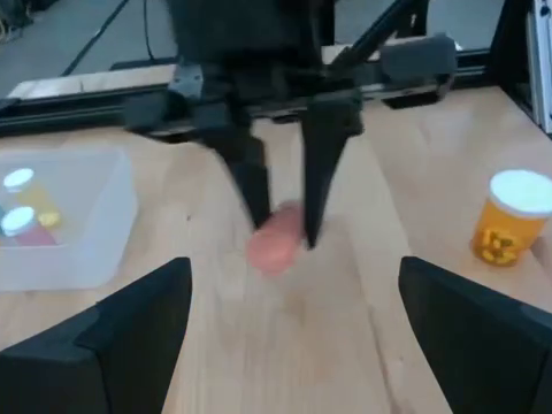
| TCP lateral offset to the pink bottle near x=20, y=223 | left 207 millimeters |
| fingers to the pink bottle near x=20, y=223 forward along the approach axis | 178 millimeters |
